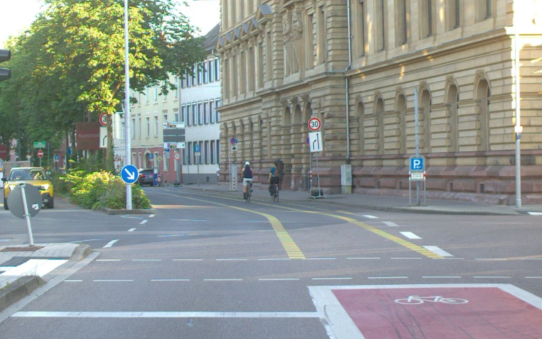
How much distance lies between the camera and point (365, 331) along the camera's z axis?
43.5 feet

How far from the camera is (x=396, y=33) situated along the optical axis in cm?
6339

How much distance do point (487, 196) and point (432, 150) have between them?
7.56 metres

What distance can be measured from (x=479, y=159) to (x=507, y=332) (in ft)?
131

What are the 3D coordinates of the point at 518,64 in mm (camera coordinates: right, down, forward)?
(8236, -3469, 48681)

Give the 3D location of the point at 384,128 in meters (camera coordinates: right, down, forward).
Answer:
(5.11, -1.84, 66.02)

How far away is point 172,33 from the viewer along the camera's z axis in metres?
58.4

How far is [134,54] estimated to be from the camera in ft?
183

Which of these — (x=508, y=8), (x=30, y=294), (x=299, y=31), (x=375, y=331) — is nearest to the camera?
(x=375, y=331)

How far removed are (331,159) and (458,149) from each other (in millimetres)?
17261

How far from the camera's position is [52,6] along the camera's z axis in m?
59.2

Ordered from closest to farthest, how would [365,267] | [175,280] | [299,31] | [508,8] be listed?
[175,280] < [365,267] < [508,8] < [299,31]

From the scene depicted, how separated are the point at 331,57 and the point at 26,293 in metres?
57.2

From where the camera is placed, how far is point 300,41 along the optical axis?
79312 mm

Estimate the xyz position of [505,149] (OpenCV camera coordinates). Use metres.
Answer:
(8.00, -0.69, 50.06)

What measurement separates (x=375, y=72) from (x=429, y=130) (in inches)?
665

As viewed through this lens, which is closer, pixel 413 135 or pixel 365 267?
pixel 365 267

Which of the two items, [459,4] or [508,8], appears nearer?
[508,8]

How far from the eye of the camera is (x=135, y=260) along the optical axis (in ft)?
74.0

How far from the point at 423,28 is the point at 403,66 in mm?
3090

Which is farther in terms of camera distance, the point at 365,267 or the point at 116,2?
the point at 116,2

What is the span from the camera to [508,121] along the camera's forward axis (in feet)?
163

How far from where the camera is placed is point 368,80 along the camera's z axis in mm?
68513
